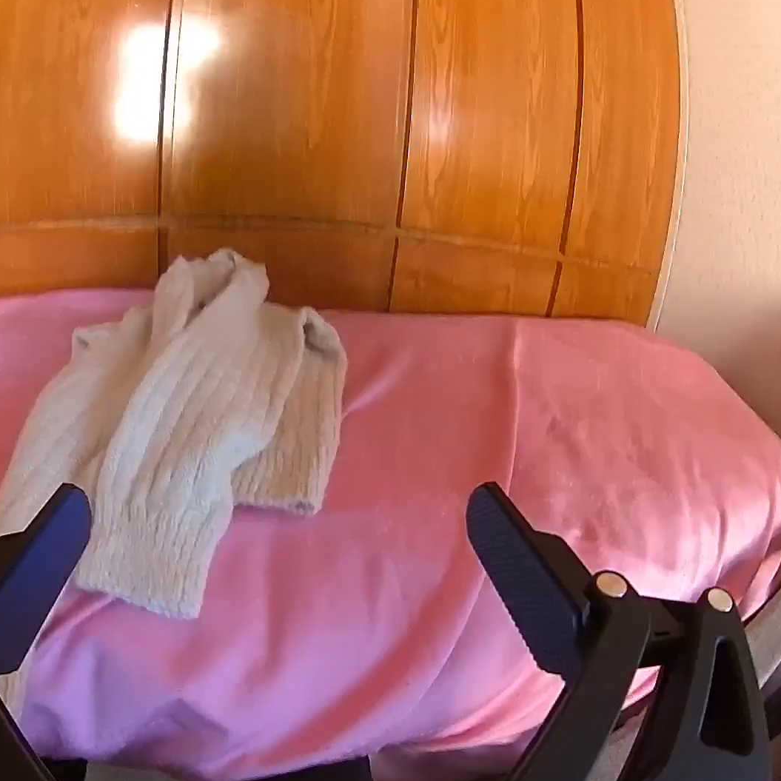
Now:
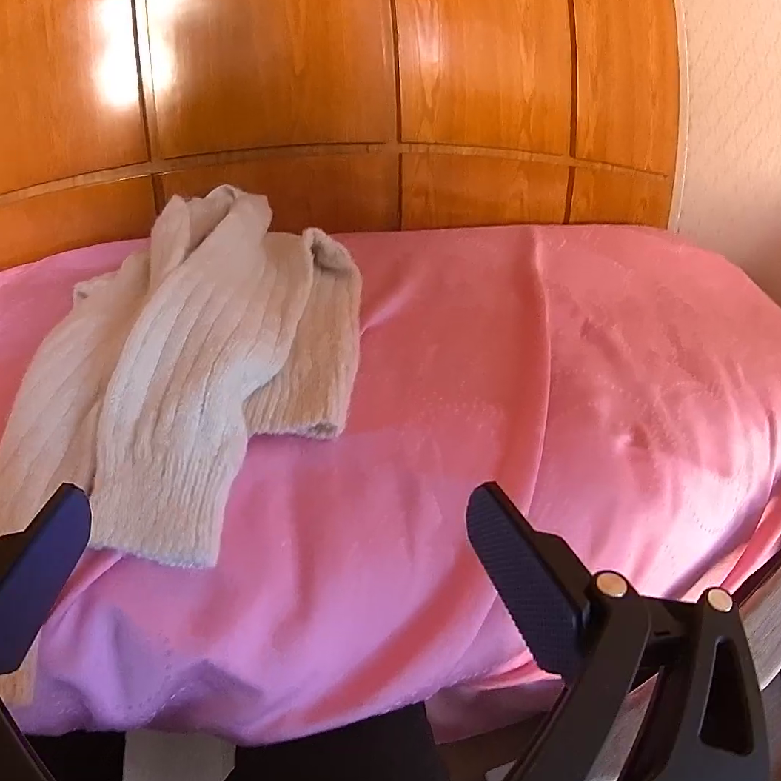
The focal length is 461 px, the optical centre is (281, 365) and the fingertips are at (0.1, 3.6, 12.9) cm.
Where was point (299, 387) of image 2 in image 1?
[282, 465]
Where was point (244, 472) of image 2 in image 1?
[228, 537]
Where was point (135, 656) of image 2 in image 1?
[113, 690]
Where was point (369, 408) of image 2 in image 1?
[344, 489]
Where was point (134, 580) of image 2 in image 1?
[121, 623]
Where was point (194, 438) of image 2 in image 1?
[186, 502]
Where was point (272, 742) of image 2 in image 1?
out of view
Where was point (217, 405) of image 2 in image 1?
[209, 473]
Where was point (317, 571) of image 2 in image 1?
[287, 628]
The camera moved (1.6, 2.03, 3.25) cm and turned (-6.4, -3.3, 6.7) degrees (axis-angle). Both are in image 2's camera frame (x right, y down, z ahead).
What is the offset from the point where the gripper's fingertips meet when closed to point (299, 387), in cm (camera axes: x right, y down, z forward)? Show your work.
Same point in image 1: (282, 465)
Lens distortion: small
Corrected for the turn = (282, 465) rotated by (6.4, 3.3, -6.7) degrees = (317, 410)
Disparity in y = 410 - 387 = 23 px
Pixels from centre = 410 - 365 = 45 px
Depth = (focal length × move down - pixels from centre × move ahead) / disparity = (461 × 2.03 - 45 × 3.25) / 23 = (935.83 - 146.25) / 23 = 789.58 / 23 = 34.3 cm
Right of the camera = (x - centre x) × depth / focal length = (299 - 281) × 34.3 / 461 = 1.3 cm
Down from the camera = (y - centre y) × depth / focal length = (387 - 365) × 34.3 / 461 = 1.6 cm
From the fingertips = (right, down, depth) - fingertips = (1.3, 1.6, 34.3) - (0.1, 3.6, 12.9) = (1.2, -2.0, 21.4) cm
Between the fingers? no
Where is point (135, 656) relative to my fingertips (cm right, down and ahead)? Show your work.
Same point in image 1: (113, 690)
Lens distortion: noticeable, but triangulation still works here
Corrected for the turn = (113, 690) rotated by (6.4, 3.3, -6.7) degrees = (185, 628)
Disparity in x = 185 - 135 = 50 px
Pixels from centre = 185 - 281 = -96 px
Depth = (focal length × move right - pixels from centre × move ahead) / disparity = (461 × 1.6 - (-96) × 3.25) / 50 = (737.6 - (-312)) / 50 = 1049.6 / 50 = 21.0 cm
Right of the camera ≈ -8.2 cm
Down from the camera ≈ 16.2 cm
From the fingertips = (right, down, depth) - fingertips = (-8.2, 16.2, 21.0) - (0.1, 3.6, 12.9) = (-8.3, 12.6, 8.1) cm
Between the fingers? no
